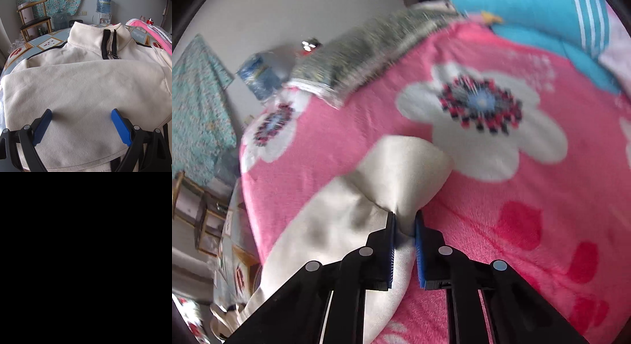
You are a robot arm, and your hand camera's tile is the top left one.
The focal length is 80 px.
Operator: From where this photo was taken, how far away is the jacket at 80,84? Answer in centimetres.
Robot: Close to 13.4 centimetres.
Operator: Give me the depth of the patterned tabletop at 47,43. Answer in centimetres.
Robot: 22.1 centimetres.
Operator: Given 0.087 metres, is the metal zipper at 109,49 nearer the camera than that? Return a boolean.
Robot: False
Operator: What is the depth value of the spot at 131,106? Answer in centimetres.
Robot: 11.6 centimetres from the camera.
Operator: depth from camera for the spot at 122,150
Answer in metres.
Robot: The camera is 0.082 metres from the spot at 122,150.
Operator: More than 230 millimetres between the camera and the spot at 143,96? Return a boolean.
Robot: False
